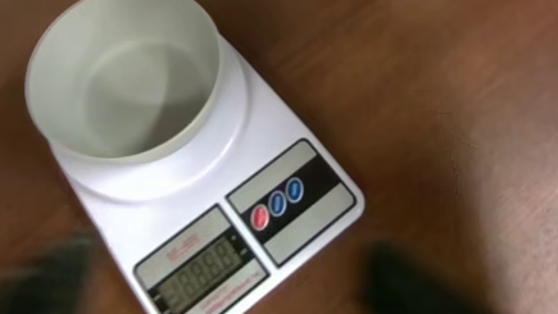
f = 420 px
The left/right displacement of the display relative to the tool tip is 1.0 cm to the left.
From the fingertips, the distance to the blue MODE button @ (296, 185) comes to 18.5 cm.
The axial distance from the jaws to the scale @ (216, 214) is 14.1 cm.
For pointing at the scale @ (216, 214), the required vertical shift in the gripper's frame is down.
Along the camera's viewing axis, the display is 26.1 cm out.
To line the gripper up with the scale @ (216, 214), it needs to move 1.0 cm to the left.
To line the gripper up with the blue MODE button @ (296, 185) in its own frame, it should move 4.3 cm to the right and 9.4 cm down.
